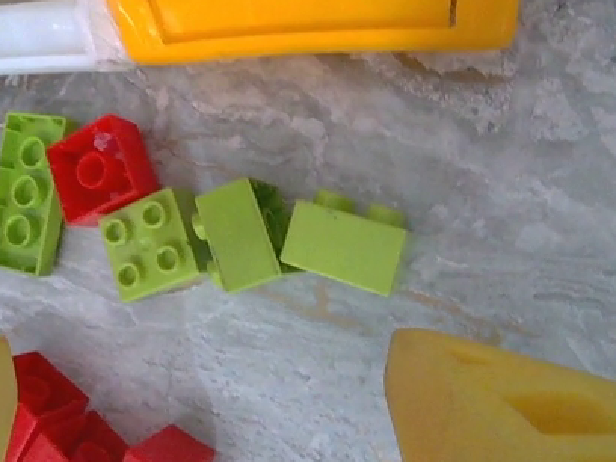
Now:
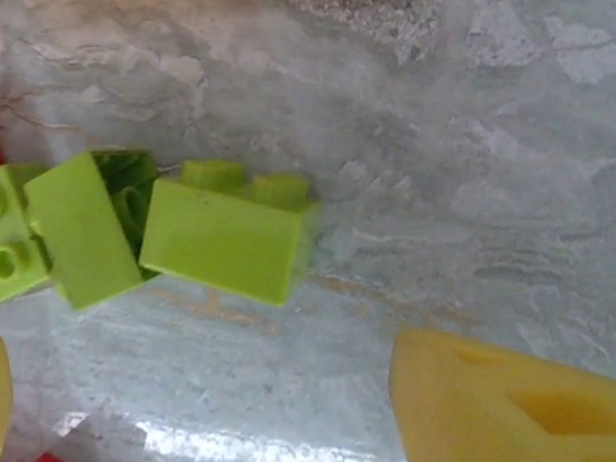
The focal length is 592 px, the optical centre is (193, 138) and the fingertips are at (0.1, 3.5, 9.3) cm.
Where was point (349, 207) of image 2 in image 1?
[435, 239]
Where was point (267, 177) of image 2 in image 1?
[378, 206]
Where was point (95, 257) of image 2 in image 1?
[246, 254]
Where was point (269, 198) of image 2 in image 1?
[382, 219]
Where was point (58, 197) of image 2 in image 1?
[221, 208]
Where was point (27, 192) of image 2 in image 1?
[197, 204]
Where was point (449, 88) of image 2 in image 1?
[516, 154]
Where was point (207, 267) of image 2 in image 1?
[334, 266]
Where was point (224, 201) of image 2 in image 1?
[348, 217]
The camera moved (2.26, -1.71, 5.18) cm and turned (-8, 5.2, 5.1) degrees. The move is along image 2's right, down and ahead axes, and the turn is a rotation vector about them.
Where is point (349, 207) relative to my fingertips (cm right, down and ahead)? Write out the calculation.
Match in image 1: (435, 239)
Lens distortion: small
With the camera's turn undone = (435, 239) rotated by (8, -5.2, -5.1) degrees = (376, 135)
Parallax in y = 135 - 207 = -72 px
Pixels from centre = 135 - 138 = -3 px
Depth = (focal length * move down - pixels from centre * move ahead) / parallax = (592 * (-1.71) - (-3) * 5.18) / (-72) = (-1012.32 - (-15.54)) / (-72) = -996.78 / (-72) = 13.8 cm
Right of the camera = (x - centre x) * depth / focal length = (349 - 193) * 13.8 / 592 = 3.6 cm
Down from the camera = (y - centre y) * depth / focal length = (207 - 138) * 13.8 / 592 = 1.6 cm
Offset = (right, down, depth) - fingertips = (3.6, 1.6, 13.8) - (0.1, 3.5, 9.3) = (3.5, -1.9, 4.5) cm
Between the fingers? no
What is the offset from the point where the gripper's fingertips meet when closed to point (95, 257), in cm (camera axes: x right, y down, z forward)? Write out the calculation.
Match in image 1: (246, 254)
Lens distortion: small
With the camera's turn undone = (246, 254) rotated by (8, -5.2, -5.1) degrees = (198, 167)
Parallax in x = 198 - 95 = 103 px
Pixels from centre = 198 - 193 = 5 px
Depth = (focal length * move right - pixels from centre * move ahead) / parallax = (592 * 2.26 - 5 * 5.18) / 103 = (1337.92 - 25.9) / 103 = 1312.02 / 103 = 12.7 cm
Right of the camera = (x - centre x) * depth / focal length = (95 - 193) * 12.7 / 592 = -2.1 cm
Down from the camera = (y - centre y) * depth / focal length = (257 - 138) * 12.7 / 592 = 2.6 cm
Offset = (right, down, depth) - fingertips = (-2.1, 2.6, 12.7) - (0.1, 3.5, 9.3) = (-2.2, -0.9, 3.4) cm
Between the fingers? no
